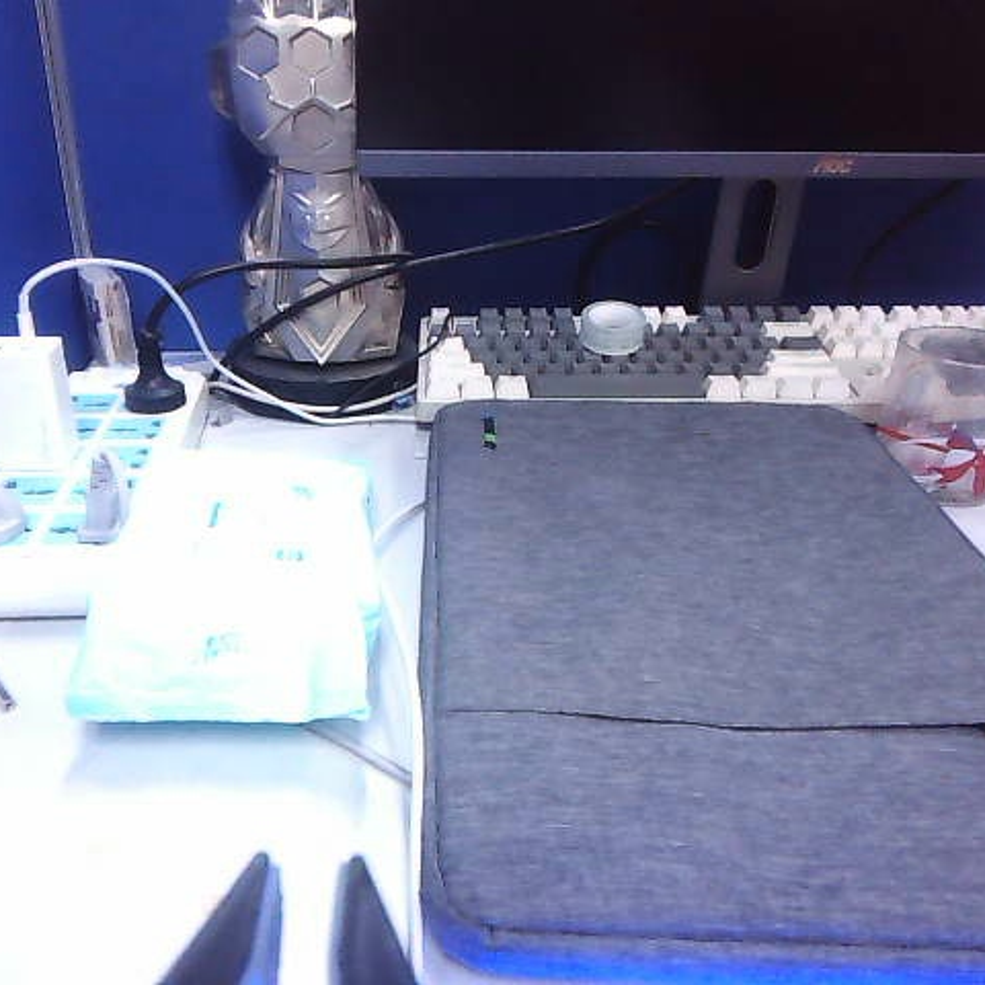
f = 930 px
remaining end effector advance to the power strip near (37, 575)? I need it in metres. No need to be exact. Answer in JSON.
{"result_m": 0.30}
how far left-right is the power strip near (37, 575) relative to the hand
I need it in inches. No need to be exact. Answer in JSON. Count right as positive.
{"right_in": -6}
